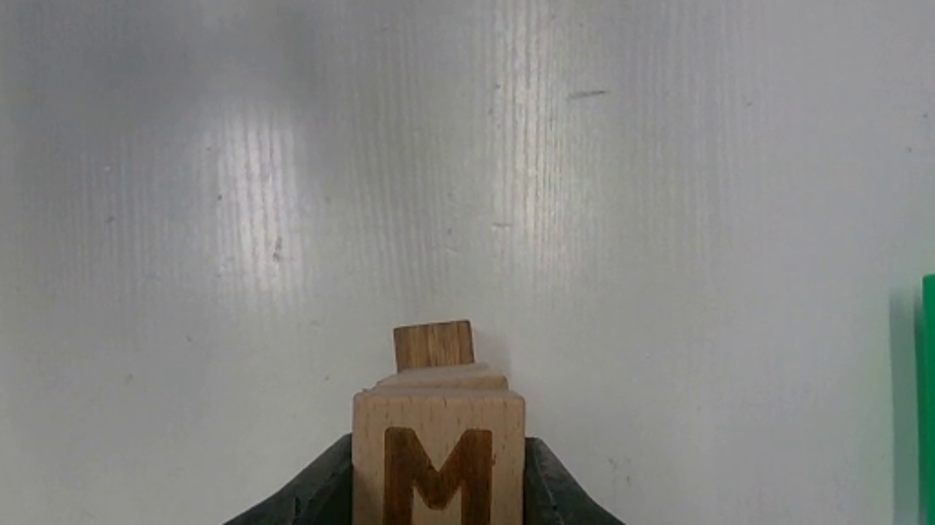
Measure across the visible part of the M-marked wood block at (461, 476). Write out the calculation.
Actual size ≈ 2.9 cm
Opposite edges: (354, 476), (522, 476)
Size in the image = 522 - 354 = 168 px
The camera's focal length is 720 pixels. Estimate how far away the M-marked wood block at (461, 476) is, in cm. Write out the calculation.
Depth = focal length · actual size / size in the image = 720 · 2.9 / 168 = 12.4 cm
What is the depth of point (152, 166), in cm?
31.6
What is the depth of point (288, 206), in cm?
31.6
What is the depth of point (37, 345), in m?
0.322
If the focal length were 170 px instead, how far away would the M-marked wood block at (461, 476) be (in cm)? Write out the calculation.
Depth = focal length · actual size / size in the image = 170 · 2.9 / 168 = 2.9 cm
